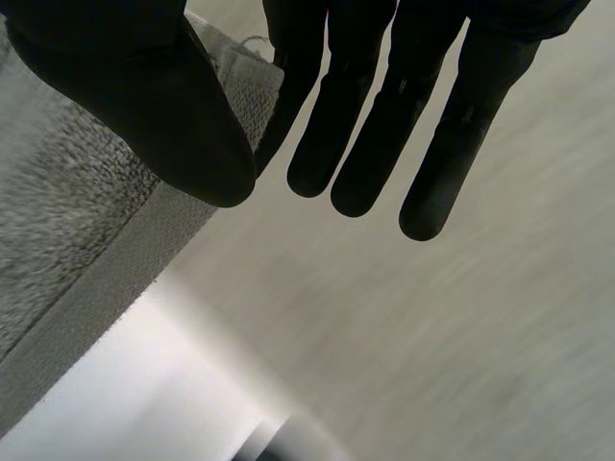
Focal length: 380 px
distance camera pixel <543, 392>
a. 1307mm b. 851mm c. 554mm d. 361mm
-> c. 554mm
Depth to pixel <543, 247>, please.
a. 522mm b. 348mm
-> a. 522mm
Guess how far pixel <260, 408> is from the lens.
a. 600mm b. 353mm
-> a. 600mm
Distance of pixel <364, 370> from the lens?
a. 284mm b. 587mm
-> b. 587mm
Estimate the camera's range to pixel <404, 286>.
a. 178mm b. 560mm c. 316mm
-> b. 560mm
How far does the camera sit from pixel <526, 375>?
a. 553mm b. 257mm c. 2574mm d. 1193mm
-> a. 553mm
